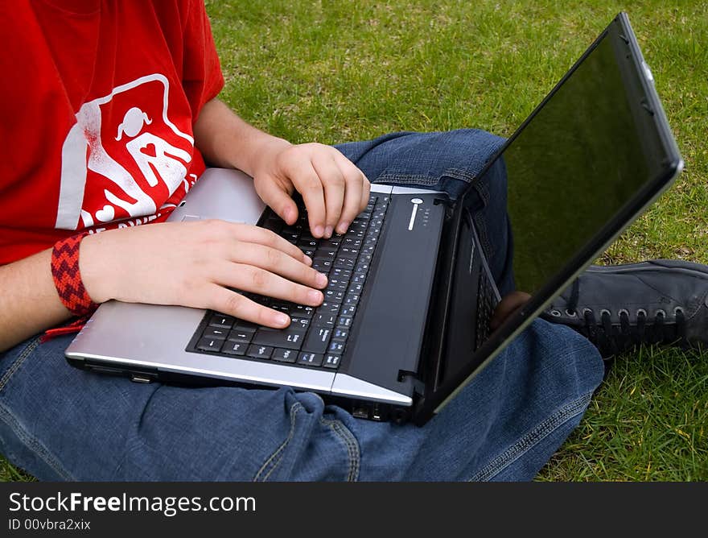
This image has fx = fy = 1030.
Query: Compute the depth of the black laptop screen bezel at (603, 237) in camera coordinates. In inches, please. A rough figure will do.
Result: about 26 in
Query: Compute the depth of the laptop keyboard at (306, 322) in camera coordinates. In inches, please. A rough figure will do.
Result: about 31 in
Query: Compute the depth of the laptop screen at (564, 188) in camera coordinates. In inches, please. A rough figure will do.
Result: about 31 in
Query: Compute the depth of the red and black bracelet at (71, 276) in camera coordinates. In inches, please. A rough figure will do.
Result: about 31 in
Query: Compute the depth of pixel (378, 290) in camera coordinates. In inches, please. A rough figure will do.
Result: about 33 in
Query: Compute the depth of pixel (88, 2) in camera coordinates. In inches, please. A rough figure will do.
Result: about 31 in
